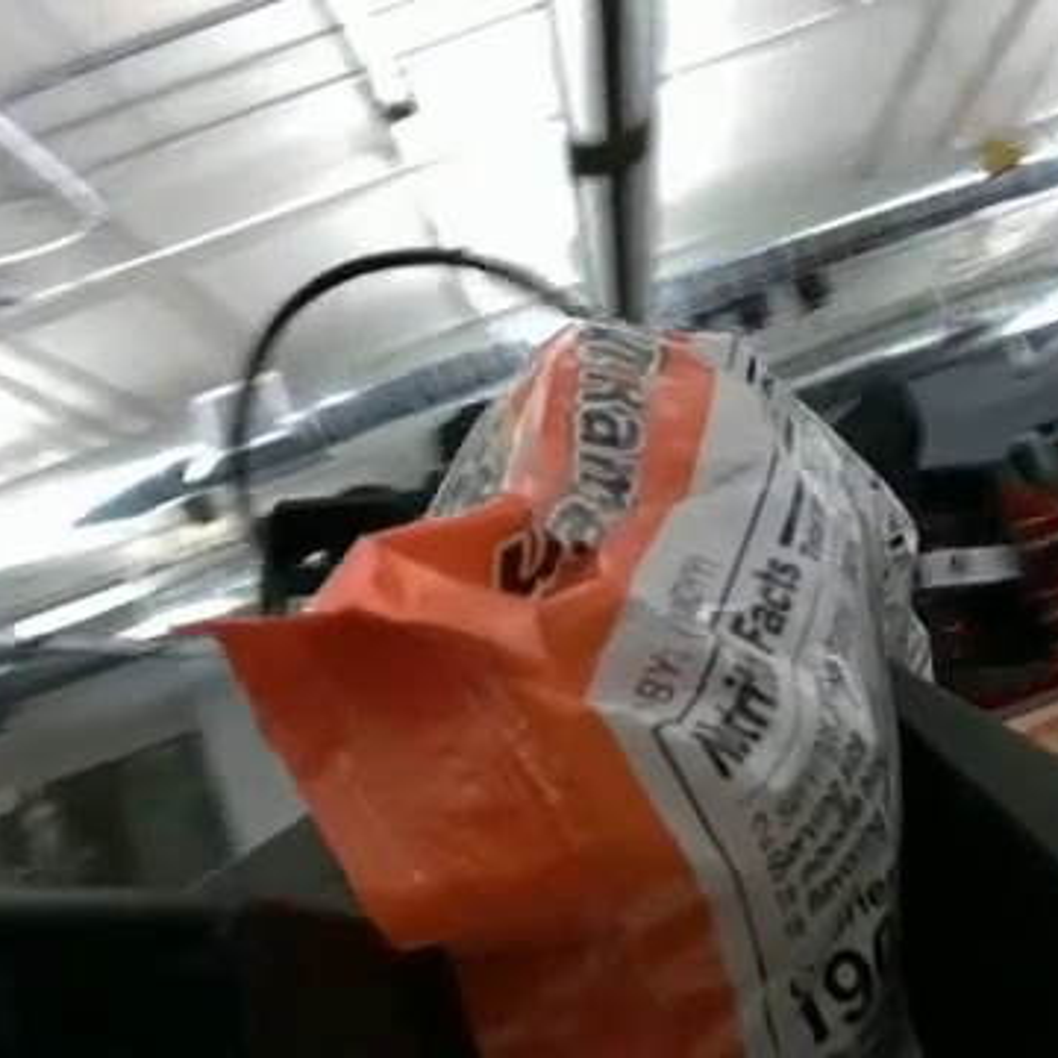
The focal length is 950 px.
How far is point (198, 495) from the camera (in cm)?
432.8
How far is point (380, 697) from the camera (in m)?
0.064
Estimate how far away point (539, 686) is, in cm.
6.3
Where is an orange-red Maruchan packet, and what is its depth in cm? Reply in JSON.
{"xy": [568, 692], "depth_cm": 6.4}
